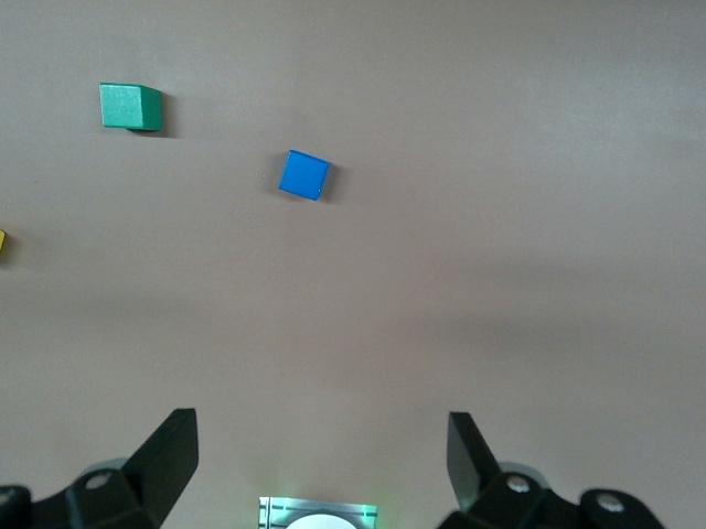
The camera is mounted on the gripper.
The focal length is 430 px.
How far across, left or right, is the small bright-blue matte cube at (305, 171) from the jaws? Measure in centimetres. Leave out the unit. Use signs: + is left. 4.7
If the end effector travels 57 centimeters straight along where it's pointed, does it stop short of the small bright-blue matte cube at (305, 171)? (yes/no) no
need the TCP aimed at the small bright-blue matte cube at (305, 171), camera frame up or down? up
